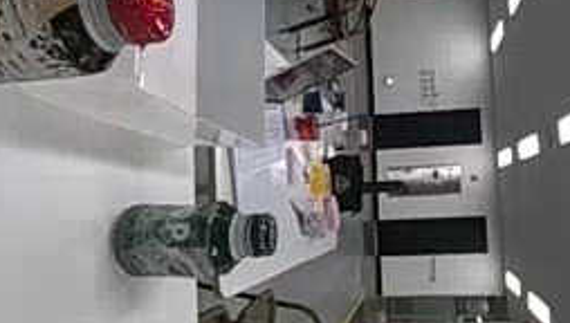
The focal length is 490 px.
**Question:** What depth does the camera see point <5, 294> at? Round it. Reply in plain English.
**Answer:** Seen from the camera, point <5, 294> lies at a depth of 0.3 m.

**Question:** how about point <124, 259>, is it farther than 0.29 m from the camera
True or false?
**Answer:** true

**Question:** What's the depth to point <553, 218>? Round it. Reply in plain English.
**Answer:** Relative to the camera, point <553, 218> sits at a depth of 5.1 m.

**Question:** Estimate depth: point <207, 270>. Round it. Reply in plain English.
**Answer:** The distance from the camera to point <207, 270> is 0.4 m.

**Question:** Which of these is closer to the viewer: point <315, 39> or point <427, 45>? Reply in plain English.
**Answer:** Measured from the camera, the closer of point <315, 39> and point <427, 45> is point <315, 39>.

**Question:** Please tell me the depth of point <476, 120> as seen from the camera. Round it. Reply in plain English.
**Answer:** In this image, the depth of point <476, 120> is roughly 7.9 m.

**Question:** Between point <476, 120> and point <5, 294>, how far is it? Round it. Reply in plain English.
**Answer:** The direct distance between point <5, 294> and point <476, 120> works out to 8.3 m.

